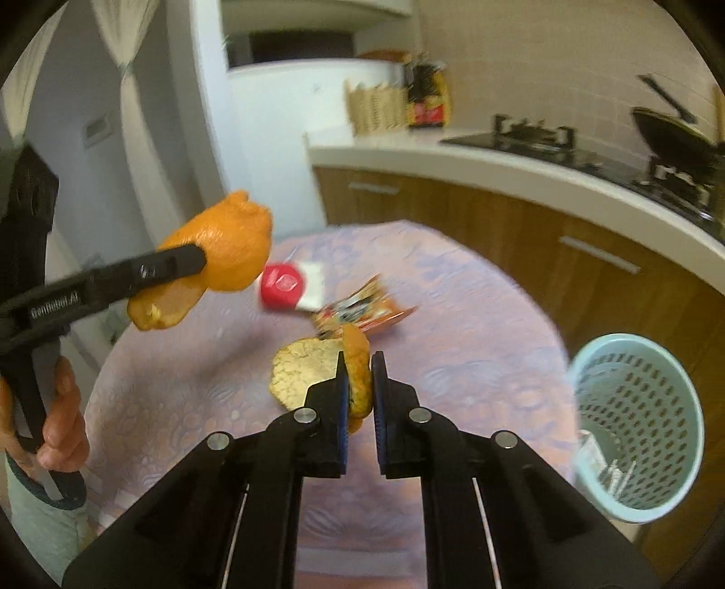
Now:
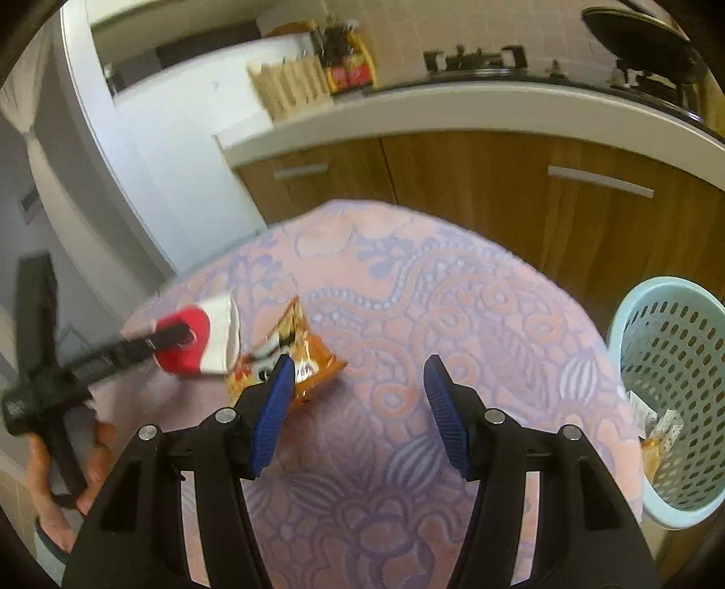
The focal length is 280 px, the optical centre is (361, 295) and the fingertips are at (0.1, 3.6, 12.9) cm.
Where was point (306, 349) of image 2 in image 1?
[384, 304]
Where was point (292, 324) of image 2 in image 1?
[372, 291]
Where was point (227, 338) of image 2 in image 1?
[321, 290]
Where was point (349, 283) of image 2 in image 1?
[409, 278]
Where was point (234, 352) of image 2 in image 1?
[322, 301]
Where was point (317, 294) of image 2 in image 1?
[386, 280]
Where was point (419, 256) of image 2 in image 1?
[458, 273]
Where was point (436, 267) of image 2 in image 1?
[467, 282]
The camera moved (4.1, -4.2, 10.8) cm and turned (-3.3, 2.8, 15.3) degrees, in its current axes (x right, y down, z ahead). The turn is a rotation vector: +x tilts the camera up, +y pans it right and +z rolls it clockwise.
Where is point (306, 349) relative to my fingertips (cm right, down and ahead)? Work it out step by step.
Match in image 1: (384, 304)
Lens distortion: small
Without the rotation = (384, 304) rotated by (3.3, -2.8, -15.3) degrees = (370, 283)
Shift in y = 283 - 349 = -66 px
Pixels from centre = 283 - 295 = -12 px
Depth = (focal length * move down - pixels from centre * move ahead) / shift = (280 * (-4.2) - (-12) * 10.8) / (-66) = (-1176 - (-129.6)) / (-66) = -1046.4 / (-66) = 15.9 cm
Right of the camera = (x - centre x) * depth / focal length = (306 - 361) * 15.9 / 280 = -3.1 cm
Down from the camera = (y - centre y) * depth / focal length = (349 - 295) * 15.9 / 280 = 3.1 cm
Offset = (right, down, depth) - fingertips = (-3.1, 3.1, 15.9) - (0.1, 3.6, 12.9) = (-3.2, -0.5, 3.0) cm
Between the fingers? no
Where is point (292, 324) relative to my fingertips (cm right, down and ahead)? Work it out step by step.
Match in image 1: (372, 291)
Lens distortion: small
Without the rotation = (372, 291) rotated by (3.3, -2.8, -15.3) degrees = (355, 274)
Shift in x = 355 - 292 = 63 px
Pixels from centre = 355 - 361 = -6 px
Depth = (focal length * move right - pixels from centre * move ahead) / shift = (280 * 4.1 - (-6) * 10.8) / 63 = (1148 - (-64.8)) / 63 = 1212.8 / 63 = 19.3 cm
Right of the camera = (x - centre x) * depth / focal length = (292 - 361) * 19.3 / 280 = -4.8 cm
Down from the camera = (y - centre y) * depth / focal length = (324 - 295) * 19.3 / 280 = 2.0 cm
Offset = (right, down, depth) - fingertips = (-4.8, 2.0, 19.3) - (0.1, 3.6, 12.9) = (-4.9, -1.6, 6.4) cm
Between the fingers? no
